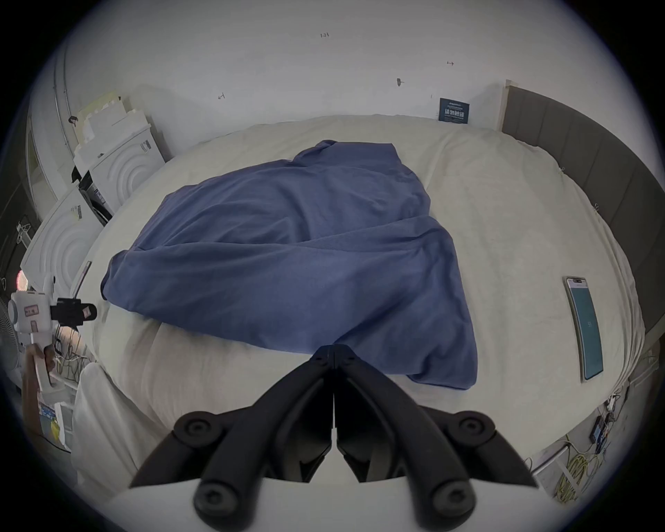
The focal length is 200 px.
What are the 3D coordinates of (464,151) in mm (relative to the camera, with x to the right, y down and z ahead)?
(339, -293, 373)

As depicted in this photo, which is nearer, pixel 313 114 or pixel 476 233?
pixel 476 233

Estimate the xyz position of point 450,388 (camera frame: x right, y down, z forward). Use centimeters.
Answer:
(10.1, 10.4, 12.7)

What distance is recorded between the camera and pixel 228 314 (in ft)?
0.589

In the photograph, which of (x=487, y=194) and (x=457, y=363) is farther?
(x=487, y=194)

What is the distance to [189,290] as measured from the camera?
0.198 meters

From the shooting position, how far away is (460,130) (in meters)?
0.511

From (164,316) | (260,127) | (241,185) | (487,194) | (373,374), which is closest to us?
(373,374)

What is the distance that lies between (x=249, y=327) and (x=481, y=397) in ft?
0.735

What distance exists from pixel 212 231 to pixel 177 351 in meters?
0.182

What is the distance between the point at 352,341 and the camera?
0.500 ft

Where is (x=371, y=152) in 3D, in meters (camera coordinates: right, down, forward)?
(0.077, -0.226, 0.344)

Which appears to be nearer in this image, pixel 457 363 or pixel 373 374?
pixel 373 374

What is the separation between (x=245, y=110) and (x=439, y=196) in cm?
116.3

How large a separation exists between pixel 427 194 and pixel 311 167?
0.211 meters

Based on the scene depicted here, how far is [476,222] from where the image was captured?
22.8 cm

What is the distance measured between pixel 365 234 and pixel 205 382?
230 millimetres

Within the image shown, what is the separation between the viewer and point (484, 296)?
169mm

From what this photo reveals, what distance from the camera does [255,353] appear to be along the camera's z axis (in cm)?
16.9

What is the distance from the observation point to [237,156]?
1.669 feet

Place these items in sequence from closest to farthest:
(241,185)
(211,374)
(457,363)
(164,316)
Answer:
(457,363) < (211,374) < (164,316) < (241,185)

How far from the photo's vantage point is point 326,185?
0.964 ft

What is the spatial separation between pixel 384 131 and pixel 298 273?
0.552 m
